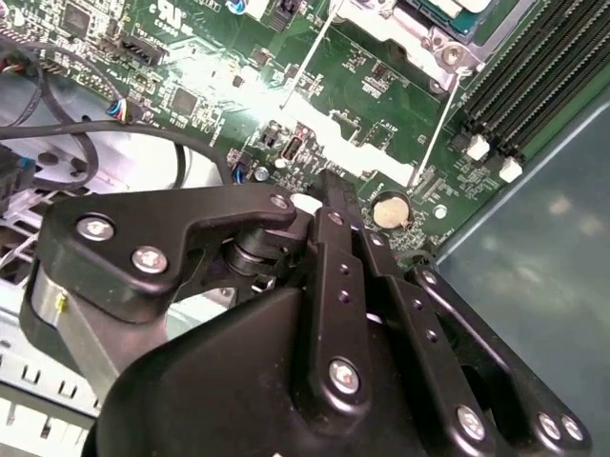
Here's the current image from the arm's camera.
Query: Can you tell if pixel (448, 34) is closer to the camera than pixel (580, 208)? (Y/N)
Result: Y
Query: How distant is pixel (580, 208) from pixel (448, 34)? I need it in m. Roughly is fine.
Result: The distance is about 0.11m.
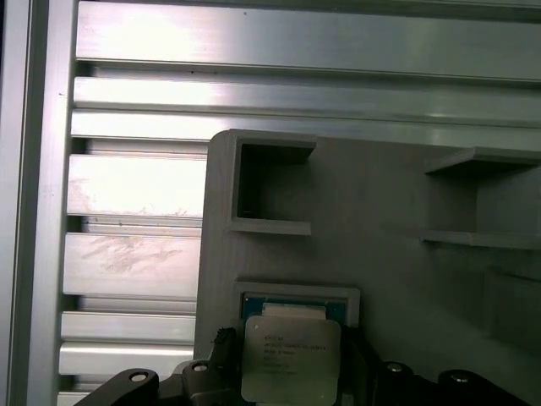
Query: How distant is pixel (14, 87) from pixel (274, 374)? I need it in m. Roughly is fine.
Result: The distance is about 0.19m.
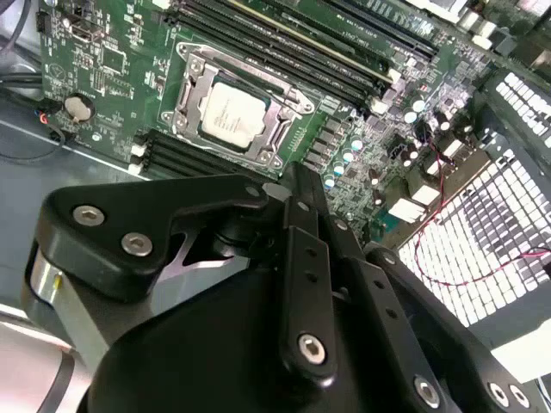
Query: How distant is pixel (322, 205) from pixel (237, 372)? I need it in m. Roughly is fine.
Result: The distance is about 0.09m.
